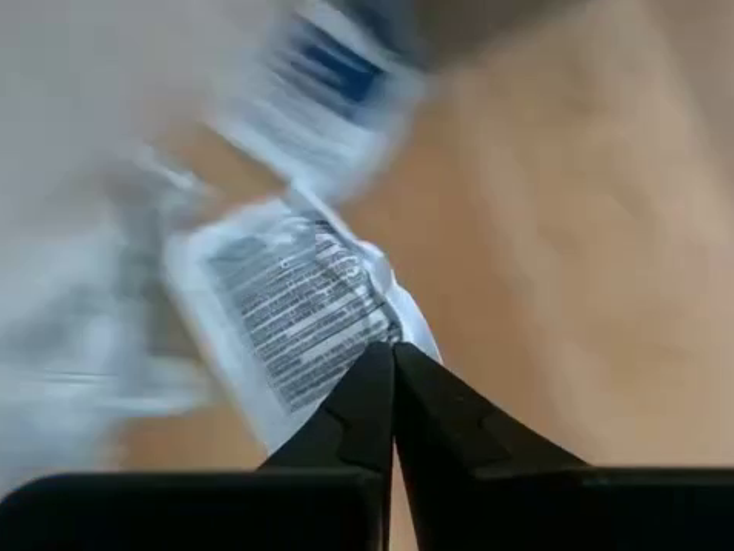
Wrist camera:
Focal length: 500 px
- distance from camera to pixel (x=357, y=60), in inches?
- 5.9 in
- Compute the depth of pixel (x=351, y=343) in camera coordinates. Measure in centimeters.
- 15.0 cm
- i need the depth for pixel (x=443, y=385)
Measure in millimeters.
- 83 mm
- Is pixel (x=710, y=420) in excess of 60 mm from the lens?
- yes
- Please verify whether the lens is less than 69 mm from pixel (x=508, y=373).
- no
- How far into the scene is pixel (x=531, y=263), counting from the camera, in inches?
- 5.9 in
